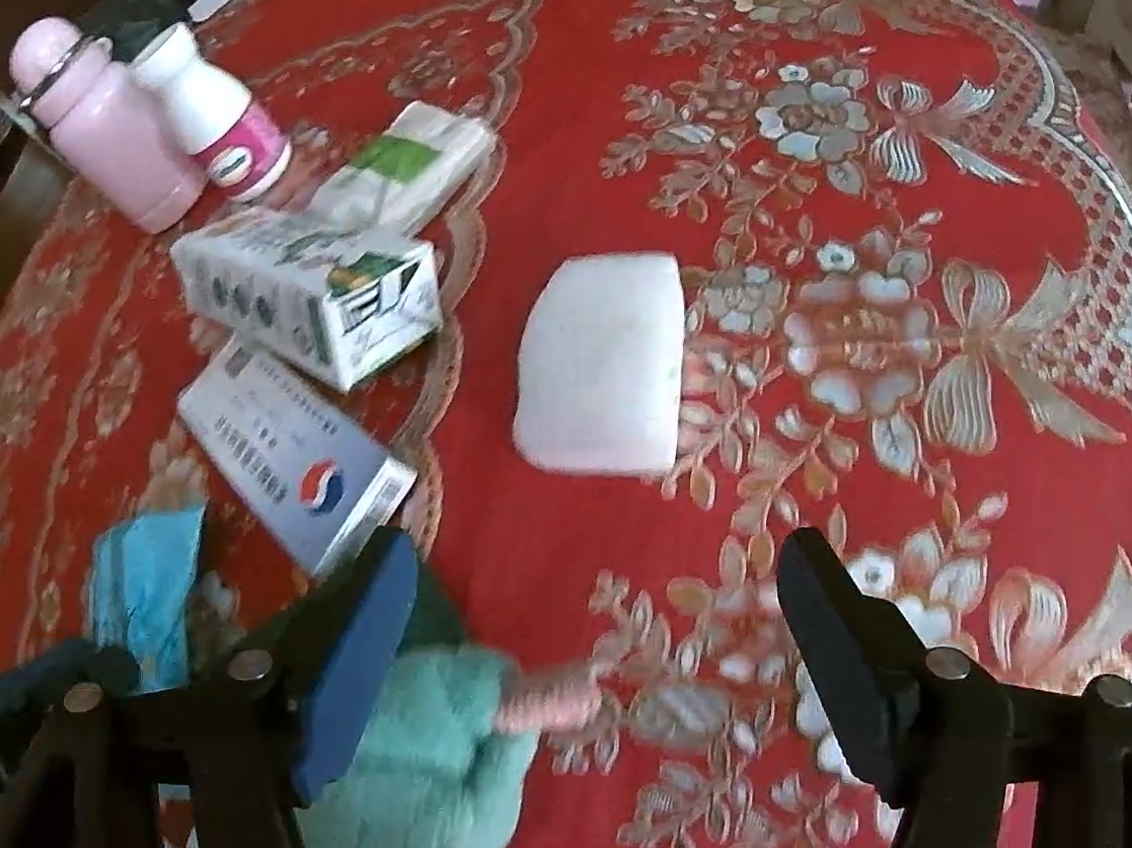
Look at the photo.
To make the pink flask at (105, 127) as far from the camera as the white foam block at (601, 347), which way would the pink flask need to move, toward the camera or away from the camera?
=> toward the camera
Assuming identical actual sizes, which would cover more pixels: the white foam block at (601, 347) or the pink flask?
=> the white foam block
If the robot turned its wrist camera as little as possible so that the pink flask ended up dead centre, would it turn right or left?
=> left
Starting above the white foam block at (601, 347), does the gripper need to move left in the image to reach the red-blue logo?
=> yes
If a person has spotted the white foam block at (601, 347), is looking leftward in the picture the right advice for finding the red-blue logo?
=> yes
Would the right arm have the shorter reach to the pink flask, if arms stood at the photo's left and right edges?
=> no
